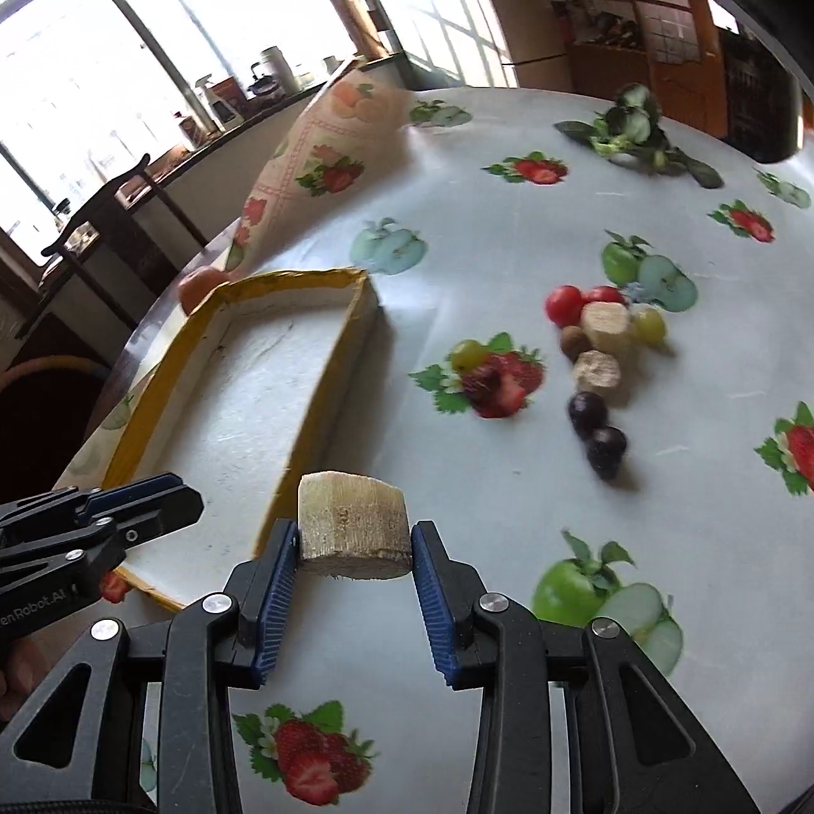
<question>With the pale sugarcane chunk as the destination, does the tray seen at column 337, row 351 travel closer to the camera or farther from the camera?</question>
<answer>closer</answer>
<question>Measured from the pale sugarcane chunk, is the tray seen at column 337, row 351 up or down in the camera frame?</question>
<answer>up</answer>
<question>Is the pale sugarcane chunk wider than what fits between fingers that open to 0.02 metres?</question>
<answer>yes</answer>
